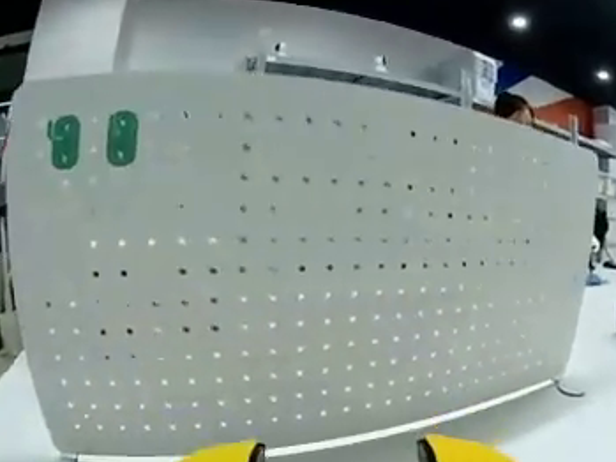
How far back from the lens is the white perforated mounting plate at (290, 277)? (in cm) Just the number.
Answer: 32.4
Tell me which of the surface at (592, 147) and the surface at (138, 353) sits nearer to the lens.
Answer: surface at (138, 353)
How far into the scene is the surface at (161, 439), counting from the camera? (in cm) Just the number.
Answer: 30.6
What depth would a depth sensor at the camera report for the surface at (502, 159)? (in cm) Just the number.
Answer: 37.4
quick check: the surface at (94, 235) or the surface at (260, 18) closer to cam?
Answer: surface at (94, 235)
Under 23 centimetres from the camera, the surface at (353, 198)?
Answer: no
